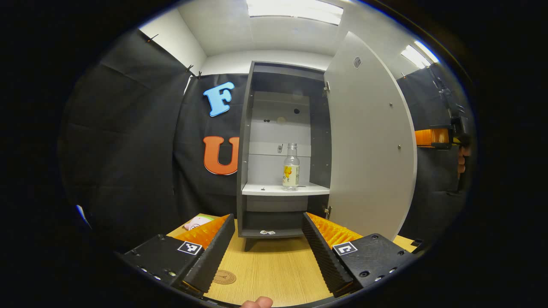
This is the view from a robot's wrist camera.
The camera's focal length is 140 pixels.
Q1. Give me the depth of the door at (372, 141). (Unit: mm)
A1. 282 millimeters

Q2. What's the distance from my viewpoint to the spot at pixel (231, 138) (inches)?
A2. 35.8 inches

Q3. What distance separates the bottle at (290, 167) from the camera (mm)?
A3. 483 millimeters

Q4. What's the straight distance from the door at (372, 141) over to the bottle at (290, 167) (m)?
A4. 0.290 meters

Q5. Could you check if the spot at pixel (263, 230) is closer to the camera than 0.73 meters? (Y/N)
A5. Y

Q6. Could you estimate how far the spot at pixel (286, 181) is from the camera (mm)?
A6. 486 millimeters

